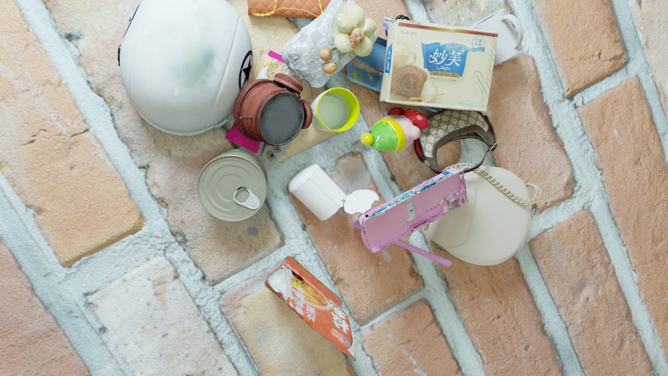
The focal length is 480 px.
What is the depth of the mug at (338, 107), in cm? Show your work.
Opposite edges: (312, 109), (360, 109)
Real size ≈ 9.3 cm
Size in the image = 360 - 312 = 48 px
Depth = focal length · real size / size in the image = 480 · 9.3 / 48 = 93.0 cm
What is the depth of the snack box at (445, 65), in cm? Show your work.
Opposite edges: (385, 58), (493, 72)
Real size ≈ 21.0 cm
Size in the image = √((493 - 385)² + (72 - 58)²) = 109 px
Depth = focal length · real size / size in the image = 480 · 21.0 / 109 = 92.5 cm
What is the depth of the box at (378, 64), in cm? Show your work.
Opposite edges: (377, 37), (434, 112)
Real size ≈ 19.3 cm
Size in the image = √((434 - 377)² + (112 - 37)²) = 94 px
Depth = focal length · real size / size in the image = 480 · 19.3 / 94 = 98.6 cm
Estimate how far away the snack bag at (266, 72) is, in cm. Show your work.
Opposite edges: (282, 57), (238, 145)
Real size ≈ 19.2 cm
Size in the image = √((282 - 238)² + (145 - 57)²) = 98 px
Depth = focal length · real size / size in the image = 480 · 19.2 / 98 = 94.0 cm
